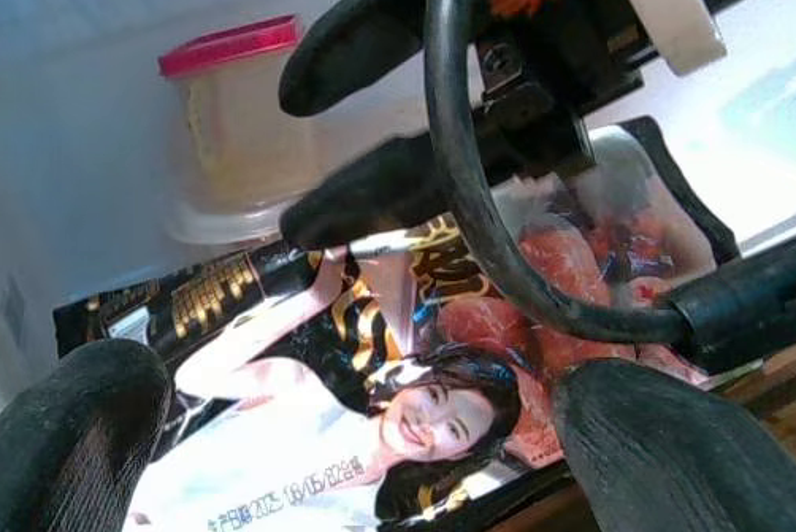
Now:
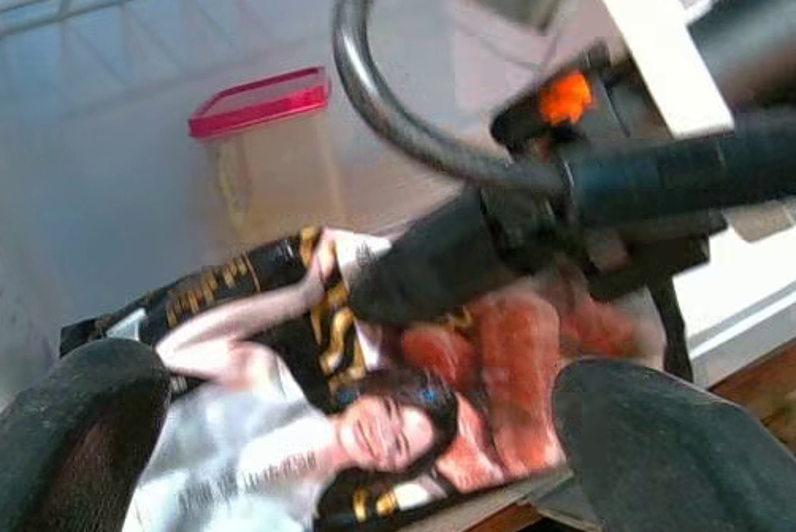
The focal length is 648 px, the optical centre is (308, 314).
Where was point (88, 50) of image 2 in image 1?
out of view
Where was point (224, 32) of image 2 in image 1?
out of view
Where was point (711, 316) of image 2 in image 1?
hidden
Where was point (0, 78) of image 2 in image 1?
out of view
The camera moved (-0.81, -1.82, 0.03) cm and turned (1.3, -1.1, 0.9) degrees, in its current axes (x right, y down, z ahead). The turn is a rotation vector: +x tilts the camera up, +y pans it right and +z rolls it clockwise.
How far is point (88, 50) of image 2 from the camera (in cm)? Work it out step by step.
In image 1: out of view, so can't triangulate
Estimated depth ≈ 32.6 cm
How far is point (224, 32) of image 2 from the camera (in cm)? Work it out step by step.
In image 1: out of view, so can't triangulate
Estimated depth ≈ 34.7 cm
